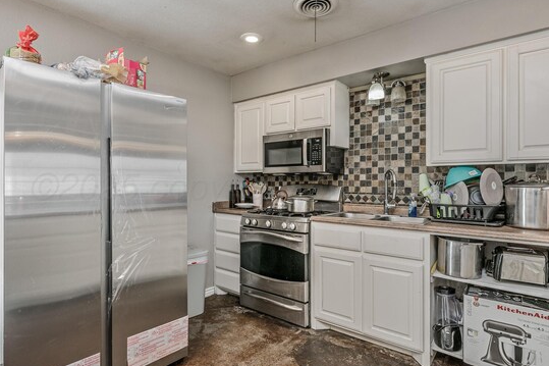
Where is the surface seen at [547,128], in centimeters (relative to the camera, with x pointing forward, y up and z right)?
(187, 33, 167)

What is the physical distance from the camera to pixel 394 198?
2774 millimetres

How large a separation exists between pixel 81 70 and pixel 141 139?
44cm

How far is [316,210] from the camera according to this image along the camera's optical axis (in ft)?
10.3

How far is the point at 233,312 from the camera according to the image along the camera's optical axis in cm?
295

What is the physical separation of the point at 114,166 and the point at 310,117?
1.81 m

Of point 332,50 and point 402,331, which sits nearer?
point 402,331

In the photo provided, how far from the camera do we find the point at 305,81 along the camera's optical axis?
305cm

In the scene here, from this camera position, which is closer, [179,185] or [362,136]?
[179,185]

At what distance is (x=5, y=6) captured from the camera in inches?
86.3

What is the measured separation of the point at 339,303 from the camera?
2386mm

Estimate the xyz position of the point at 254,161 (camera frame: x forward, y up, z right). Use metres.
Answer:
(3.53, 0.23, -0.22)

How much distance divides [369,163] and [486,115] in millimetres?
1075

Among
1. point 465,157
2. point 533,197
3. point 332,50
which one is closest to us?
point 533,197

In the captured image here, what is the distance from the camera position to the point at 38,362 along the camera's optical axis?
1550mm

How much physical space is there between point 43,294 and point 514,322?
2479 mm

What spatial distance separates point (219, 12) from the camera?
7.80ft

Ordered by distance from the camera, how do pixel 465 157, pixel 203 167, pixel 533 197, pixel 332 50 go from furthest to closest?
pixel 203 167, pixel 332 50, pixel 465 157, pixel 533 197

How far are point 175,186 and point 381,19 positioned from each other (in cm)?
194

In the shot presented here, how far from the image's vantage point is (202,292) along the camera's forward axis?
9.58ft

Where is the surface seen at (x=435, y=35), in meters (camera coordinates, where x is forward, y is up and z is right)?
(2.28, 1.07, 1.17)

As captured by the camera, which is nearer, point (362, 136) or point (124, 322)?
point (124, 322)

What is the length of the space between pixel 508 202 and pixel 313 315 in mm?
1617
